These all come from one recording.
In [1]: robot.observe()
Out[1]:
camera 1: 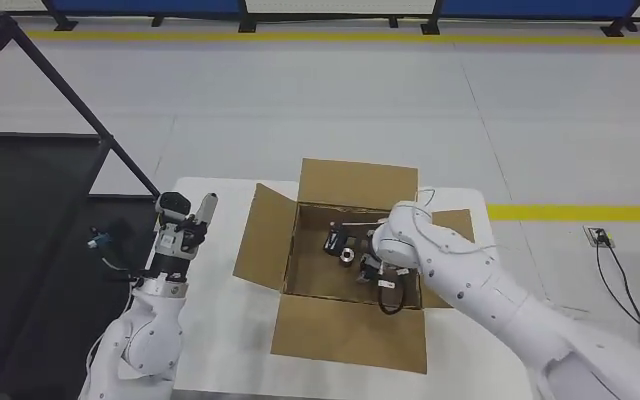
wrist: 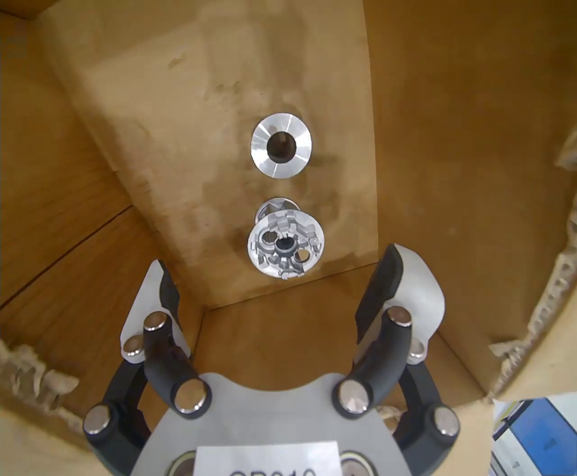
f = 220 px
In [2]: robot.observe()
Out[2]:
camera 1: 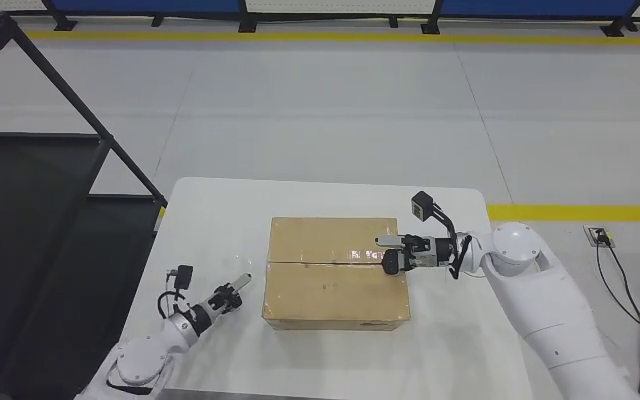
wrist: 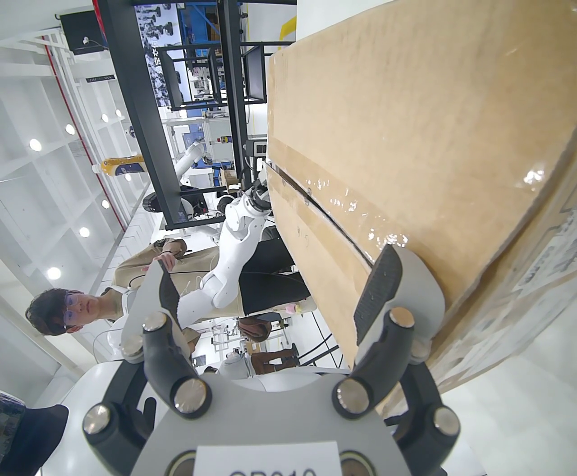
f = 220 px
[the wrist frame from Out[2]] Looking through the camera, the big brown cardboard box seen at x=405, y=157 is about 92 mm away.
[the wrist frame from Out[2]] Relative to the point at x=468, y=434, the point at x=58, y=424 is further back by 94 mm.
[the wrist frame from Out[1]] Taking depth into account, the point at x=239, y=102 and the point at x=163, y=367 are 188 mm apart.
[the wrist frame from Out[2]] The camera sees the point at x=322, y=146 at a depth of 157 mm.
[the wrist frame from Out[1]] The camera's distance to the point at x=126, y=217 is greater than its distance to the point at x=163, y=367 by 131 mm.
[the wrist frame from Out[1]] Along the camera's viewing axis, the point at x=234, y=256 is 247 mm out.
